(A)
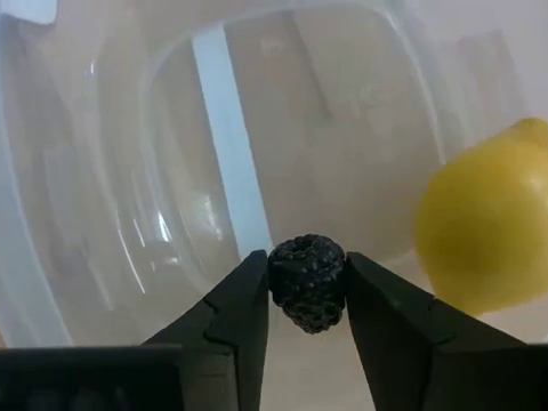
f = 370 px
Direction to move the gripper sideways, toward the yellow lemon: right.
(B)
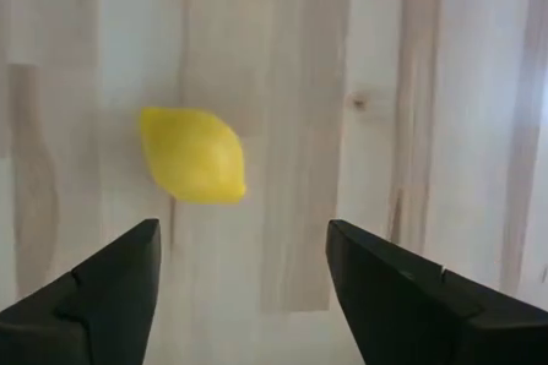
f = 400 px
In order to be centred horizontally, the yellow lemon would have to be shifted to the right.
